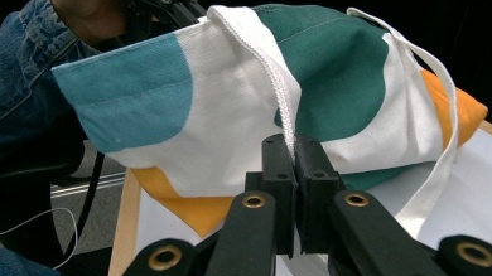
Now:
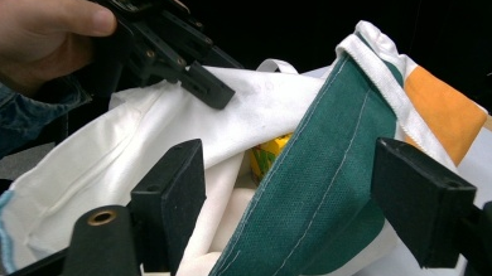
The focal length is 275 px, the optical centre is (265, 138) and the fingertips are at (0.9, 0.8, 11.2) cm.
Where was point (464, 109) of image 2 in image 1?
[465, 100]
